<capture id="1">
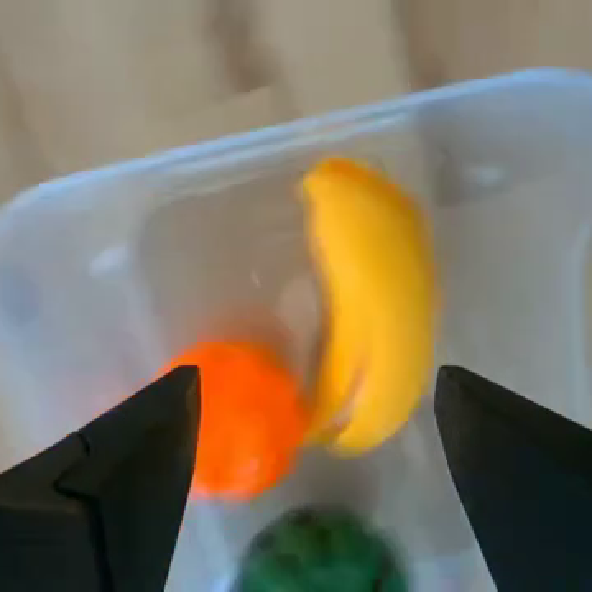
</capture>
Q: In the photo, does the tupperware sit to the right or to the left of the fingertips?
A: left
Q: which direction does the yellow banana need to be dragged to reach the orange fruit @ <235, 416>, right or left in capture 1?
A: left
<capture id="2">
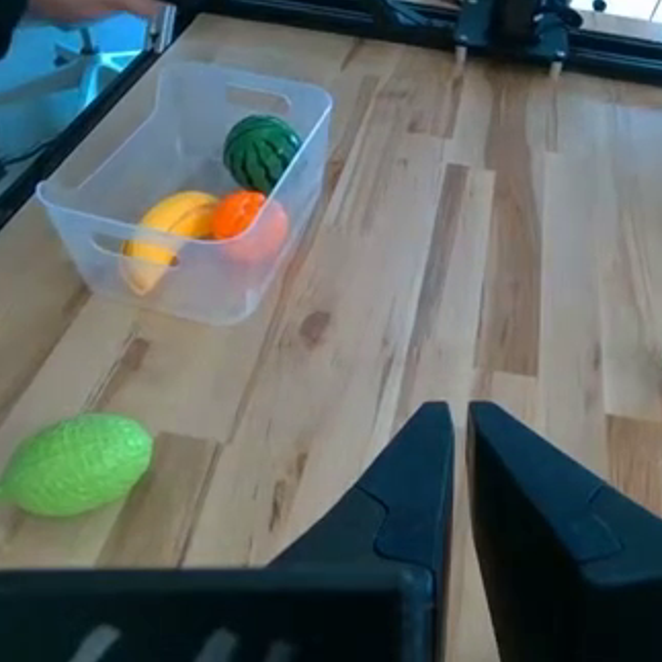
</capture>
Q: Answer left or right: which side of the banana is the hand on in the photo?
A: right
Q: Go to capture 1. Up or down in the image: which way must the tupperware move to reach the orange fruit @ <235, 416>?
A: down
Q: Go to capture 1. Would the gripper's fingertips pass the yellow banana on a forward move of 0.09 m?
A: Yes.
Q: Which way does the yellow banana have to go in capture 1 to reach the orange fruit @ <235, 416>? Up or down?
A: down
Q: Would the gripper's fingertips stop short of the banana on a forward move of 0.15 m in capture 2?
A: Yes.
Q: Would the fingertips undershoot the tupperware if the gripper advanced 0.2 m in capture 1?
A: No.
